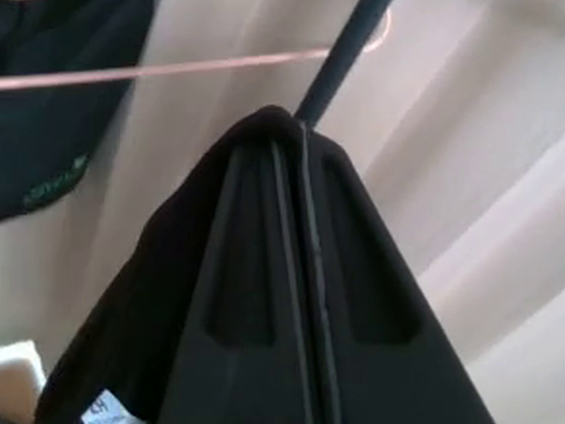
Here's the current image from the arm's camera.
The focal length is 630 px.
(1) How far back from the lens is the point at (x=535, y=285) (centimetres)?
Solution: 81.6 centimetres
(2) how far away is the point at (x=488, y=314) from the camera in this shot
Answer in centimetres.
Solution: 87.7 centimetres
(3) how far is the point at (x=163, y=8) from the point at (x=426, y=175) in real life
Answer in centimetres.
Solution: 36.3 centimetres
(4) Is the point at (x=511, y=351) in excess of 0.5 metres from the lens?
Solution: yep
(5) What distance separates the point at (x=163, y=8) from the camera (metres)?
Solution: 0.637 metres
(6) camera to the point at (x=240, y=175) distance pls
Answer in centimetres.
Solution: 11.1 centimetres
